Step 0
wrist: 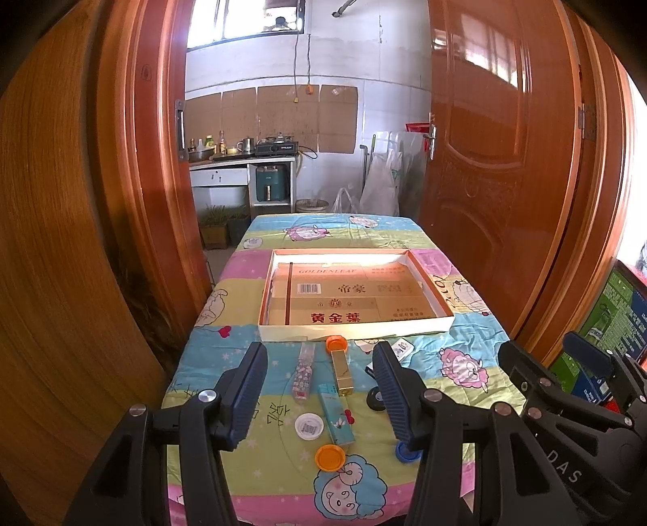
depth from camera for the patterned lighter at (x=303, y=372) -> Close to 288 mm.
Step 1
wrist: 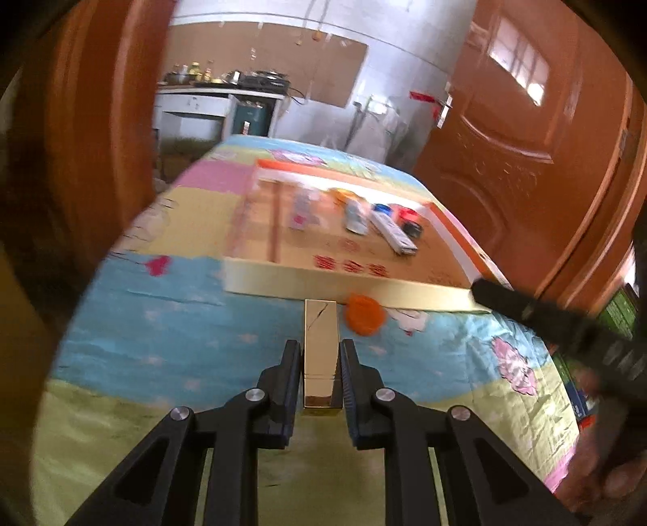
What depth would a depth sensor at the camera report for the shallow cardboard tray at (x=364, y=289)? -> 189 mm.
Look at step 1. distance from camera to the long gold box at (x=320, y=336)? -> 125 mm.
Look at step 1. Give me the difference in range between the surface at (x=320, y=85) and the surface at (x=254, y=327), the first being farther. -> About 1399 mm further away.
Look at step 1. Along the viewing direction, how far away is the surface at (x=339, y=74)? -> The depth is 1497 mm.
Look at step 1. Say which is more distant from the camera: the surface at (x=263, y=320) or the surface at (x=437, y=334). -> The surface at (x=437, y=334) is more distant.
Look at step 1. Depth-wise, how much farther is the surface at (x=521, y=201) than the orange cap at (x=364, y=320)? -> Around 331 mm deeper.
